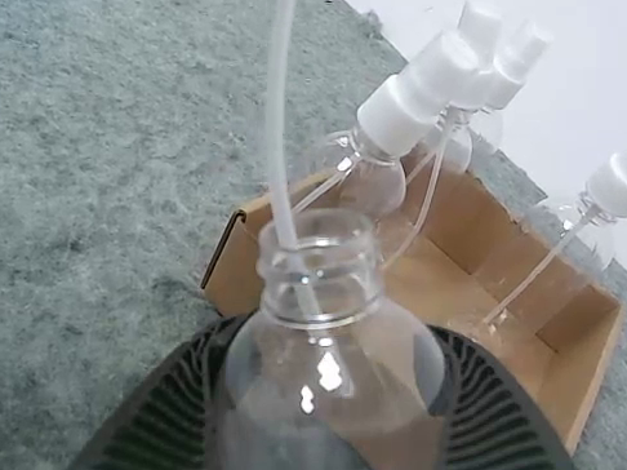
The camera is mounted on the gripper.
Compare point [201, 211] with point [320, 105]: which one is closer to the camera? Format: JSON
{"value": "point [201, 211]"}
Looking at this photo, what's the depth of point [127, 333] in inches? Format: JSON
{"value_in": 9.1}
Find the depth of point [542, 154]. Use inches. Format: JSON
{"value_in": 17.1}
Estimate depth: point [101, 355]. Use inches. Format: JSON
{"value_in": 8.7}
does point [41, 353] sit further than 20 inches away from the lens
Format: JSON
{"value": false}
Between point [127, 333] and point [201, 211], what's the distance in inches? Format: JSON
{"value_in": 3.2}
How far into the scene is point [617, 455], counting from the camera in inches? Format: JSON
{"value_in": 11.3}
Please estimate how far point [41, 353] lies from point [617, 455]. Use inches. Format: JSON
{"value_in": 10.4}
